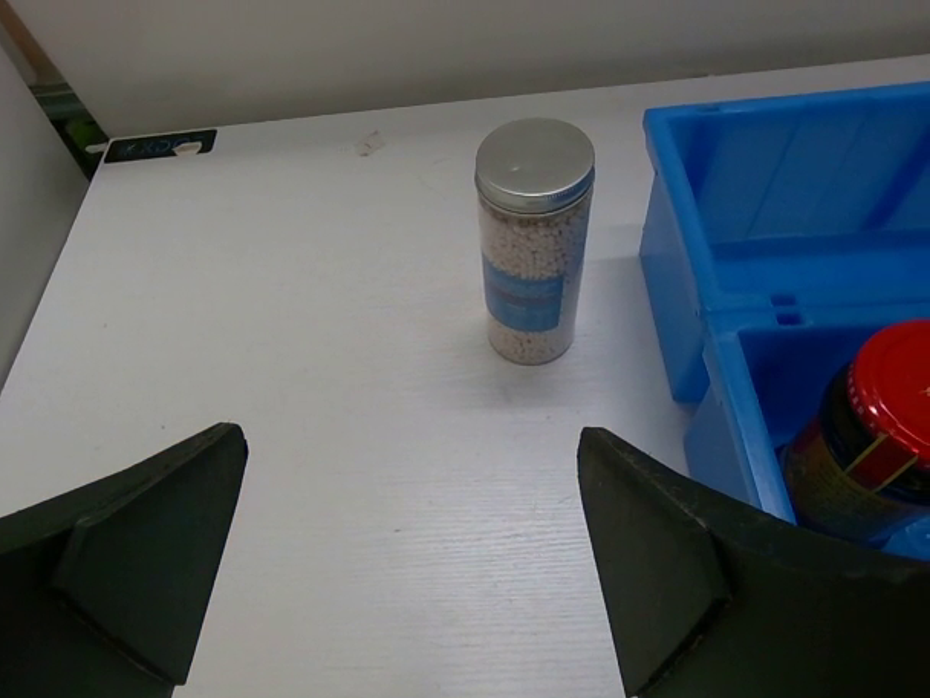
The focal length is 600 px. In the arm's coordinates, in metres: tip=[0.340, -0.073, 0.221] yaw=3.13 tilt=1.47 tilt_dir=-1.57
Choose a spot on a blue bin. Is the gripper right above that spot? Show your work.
Blue bin: pixel (785, 242)
Where the gripper would land: (454, 619)
Offset right in the image: about 0.242 m
Offset up in the image: about 0.246 m
Image right, in the arm's axes = (cos(yaw), sin(yaw)) = (cos(3.13), sin(3.13)) = (-1.000, 0.012)
Image up, in the arm's axes = (-sin(yaw), cos(yaw)) = (-0.012, -1.000)
Move = offset right * image right + offset up * image up = 0.242 * (-1.000, 0.012) + 0.246 * (-0.012, -1.000) = (-0.245, -0.243) m
New position = tip + move = (0.340, -0.073) + (-0.245, -0.243) = (0.095, -0.316) m
Length of the move = sqrt((-0.245)^2 + (-0.243)^2) = 0.345 m
Lined up (within 0.02 m)? 0.345 >= 0.02, so no
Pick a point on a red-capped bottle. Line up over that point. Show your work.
Red-capped bottle: pixel (857, 466)
Where the gripper would land: (454, 619)
Offset right in the image: about 0.166 m
Offset up in the image: about 0.031 m
Image right, in the arm's axes = (cos(yaw), sin(yaw)) = (cos(3.13), sin(3.13)) = (-1.000, 0.012)
Image up, in the arm's axes = (-sin(yaw), cos(yaw)) = (-0.012, -1.000)
Move = offset right * image right + offset up * image up = 0.166 * (-1.000, 0.012) + 0.031 * (-0.012, -1.000) = (-0.166, -0.029) m
New position = tip + move = (0.340, -0.073) + (-0.166, -0.029) = (0.174, -0.102) m
Length of the move = sqrt((-0.166)^2 + (-0.029)^2) = 0.169 m
Lined up before moving (within 0.02 m)? 0.169 >= 0.02, so no
